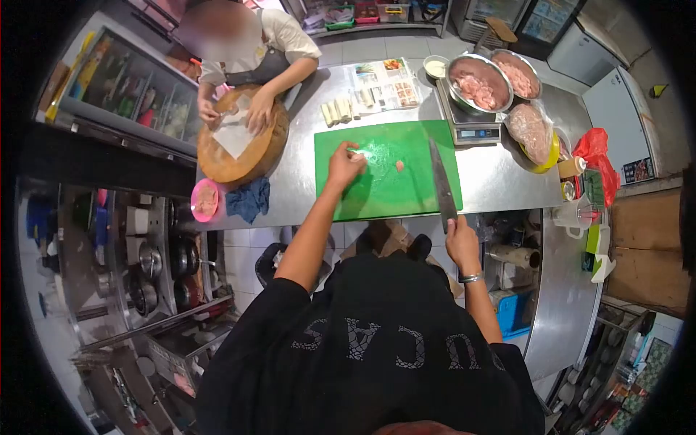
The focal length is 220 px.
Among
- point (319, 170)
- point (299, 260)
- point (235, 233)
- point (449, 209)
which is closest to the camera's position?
point (299, 260)

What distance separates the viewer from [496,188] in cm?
58.7

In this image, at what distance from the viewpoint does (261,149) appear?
24.63 inches

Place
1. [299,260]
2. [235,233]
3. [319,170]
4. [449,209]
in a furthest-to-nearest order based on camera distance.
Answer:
[235,233] > [319,170] > [449,209] > [299,260]

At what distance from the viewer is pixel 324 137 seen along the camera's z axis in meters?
0.681

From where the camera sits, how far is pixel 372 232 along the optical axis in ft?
4.657

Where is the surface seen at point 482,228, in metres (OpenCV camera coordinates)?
(0.808, 0.061, 1.263)

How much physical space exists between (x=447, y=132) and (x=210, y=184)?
0.865 meters

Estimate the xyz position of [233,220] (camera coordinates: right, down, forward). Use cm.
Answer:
(-44.4, 0.6, 72.3)

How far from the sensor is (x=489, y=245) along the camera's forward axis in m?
1.205

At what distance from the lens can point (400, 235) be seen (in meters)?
1.429

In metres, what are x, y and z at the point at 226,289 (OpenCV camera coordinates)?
(-1.056, 0.581, 1.546)

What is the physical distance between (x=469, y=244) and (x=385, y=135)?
403 millimetres

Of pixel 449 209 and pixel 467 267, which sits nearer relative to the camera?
pixel 467 267

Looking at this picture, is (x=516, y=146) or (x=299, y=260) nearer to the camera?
(x=299, y=260)

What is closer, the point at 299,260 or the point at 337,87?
the point at 299,260

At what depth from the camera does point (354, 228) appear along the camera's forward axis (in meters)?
1.459

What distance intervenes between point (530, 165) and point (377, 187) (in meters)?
0.540

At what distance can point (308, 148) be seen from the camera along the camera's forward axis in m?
0.689

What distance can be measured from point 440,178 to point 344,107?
0.393 meters

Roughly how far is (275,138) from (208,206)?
381mm

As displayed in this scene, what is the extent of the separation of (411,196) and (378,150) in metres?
0.171

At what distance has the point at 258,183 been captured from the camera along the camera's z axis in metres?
0.694
